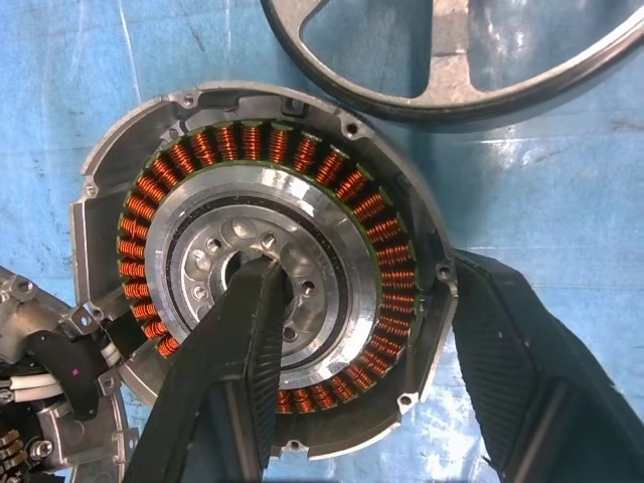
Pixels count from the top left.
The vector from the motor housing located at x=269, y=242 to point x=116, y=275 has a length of 5 cm.
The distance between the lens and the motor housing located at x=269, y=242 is 10 cm.
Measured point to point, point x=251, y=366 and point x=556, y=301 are 9 cm apart.
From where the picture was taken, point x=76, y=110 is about 12 cm away.
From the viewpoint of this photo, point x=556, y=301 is 11 cm away.
